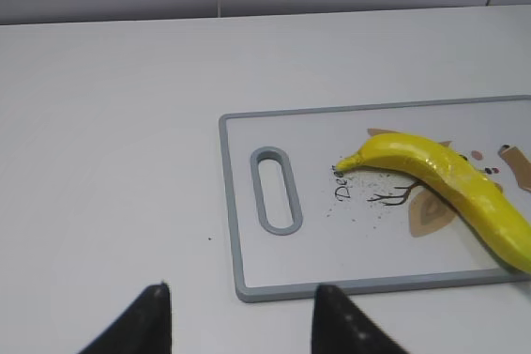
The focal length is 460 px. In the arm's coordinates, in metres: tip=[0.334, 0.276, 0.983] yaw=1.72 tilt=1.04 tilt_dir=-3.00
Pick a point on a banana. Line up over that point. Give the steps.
Banana: at (406, 153)
Where the gripper would land: below the image
Offset right in the image: about 0.160 m
Offset up in the image: about 0.257 m
Image right, in the arm's axes = (cos(yaw), sin(yaw)) = (cos(1.72), sin(1.72)) = (-0.149, 0.989)
Image up, in the arm's axes = (-sin(yaw), cos(yaw)) = (-0.989, -0.149)
Move = offset right * image right + offset up * image up = 0.160 * (-0.149, 0.989) + 0.257 * (-0.989, -0.149) = (-0.278, 0.120) m
Goal = tip + move = (0.334, 0.276) + (-0.278, 0.120) = (0.056, 0.396) m
Length of the move = sqrt((-0.278)^2 + 0.120^2) = 0.303 m
Already lined up (within 0.02 m)? 0.303 >= 0.02, so no
